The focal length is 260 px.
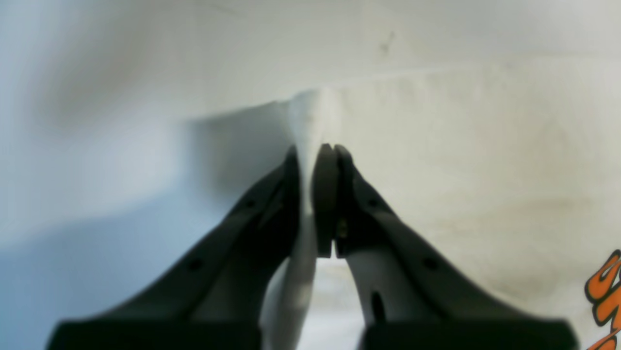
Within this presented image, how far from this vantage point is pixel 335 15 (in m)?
0.138

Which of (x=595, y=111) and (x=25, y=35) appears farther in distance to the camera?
(x=595, y=111)

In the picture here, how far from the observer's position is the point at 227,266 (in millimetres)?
63

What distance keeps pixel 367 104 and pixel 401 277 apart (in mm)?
107

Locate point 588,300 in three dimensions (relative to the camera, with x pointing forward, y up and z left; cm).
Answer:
(16.8, -8.0, -17.9)

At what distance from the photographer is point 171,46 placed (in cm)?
12.5

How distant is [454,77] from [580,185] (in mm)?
109

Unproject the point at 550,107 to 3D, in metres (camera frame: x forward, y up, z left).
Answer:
(0.163, 0.044, -0.148)

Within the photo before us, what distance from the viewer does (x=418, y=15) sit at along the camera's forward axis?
0.141 meters

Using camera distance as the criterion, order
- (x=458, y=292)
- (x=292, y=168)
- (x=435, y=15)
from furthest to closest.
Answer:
(x=435, y=15), (x=292, y=168), (x=458, y=292)

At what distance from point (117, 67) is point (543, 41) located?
23.5 centimetres

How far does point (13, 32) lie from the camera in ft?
0.362

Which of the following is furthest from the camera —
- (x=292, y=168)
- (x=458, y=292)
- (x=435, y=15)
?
(x=435, y=15)

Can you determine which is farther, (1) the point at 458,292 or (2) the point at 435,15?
(2) the point at 435,15

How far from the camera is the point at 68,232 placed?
12.0 centimetres

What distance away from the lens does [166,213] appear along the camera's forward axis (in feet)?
0.419

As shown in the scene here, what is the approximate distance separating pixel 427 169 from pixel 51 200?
0.190 m

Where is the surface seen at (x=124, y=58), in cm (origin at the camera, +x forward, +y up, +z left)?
(12.2, 5.6, 8.9)

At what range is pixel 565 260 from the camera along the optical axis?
0.165 m

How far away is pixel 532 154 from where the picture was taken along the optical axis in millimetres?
162

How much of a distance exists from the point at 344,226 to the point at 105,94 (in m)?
0.124

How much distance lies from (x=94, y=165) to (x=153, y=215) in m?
0.035

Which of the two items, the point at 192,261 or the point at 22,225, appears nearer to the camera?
the point at 192,261
